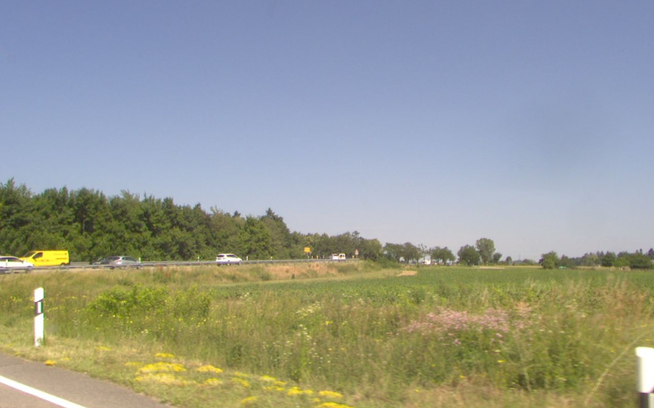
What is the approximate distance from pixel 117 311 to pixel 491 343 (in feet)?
31.5

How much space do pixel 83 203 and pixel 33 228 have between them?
32.4 ft

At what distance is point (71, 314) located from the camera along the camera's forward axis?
13480 millimetres

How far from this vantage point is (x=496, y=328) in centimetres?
839

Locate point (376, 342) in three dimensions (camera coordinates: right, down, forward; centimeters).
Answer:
(71, 191, 756)

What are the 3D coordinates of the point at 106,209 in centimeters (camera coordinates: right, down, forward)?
(-3026, 79, 7336)

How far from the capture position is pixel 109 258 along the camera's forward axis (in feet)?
189

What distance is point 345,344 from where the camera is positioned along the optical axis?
29.6 feet

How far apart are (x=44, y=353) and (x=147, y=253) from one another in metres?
70.4

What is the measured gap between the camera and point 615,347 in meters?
7.44

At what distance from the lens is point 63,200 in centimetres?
6968

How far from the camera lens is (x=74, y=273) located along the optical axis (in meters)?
45.8

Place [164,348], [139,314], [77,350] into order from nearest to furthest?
[77,350]
[164,348]
[139,314]

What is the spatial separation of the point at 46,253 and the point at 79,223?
1548 cm

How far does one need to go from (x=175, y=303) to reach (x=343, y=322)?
5233 mm

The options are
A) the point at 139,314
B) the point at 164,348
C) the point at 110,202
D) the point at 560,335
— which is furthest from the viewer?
the point at 110,202

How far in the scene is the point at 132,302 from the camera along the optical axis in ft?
44.2

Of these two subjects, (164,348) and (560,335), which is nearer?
(560,335)

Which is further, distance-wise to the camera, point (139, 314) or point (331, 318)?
point (139, 314)

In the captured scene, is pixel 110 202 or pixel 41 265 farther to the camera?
pixel 110 202

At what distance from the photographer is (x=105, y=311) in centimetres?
1301

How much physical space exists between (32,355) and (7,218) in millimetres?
61714

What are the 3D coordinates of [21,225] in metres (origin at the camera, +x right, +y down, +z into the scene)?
(-35.32, 2.49, 61.45)
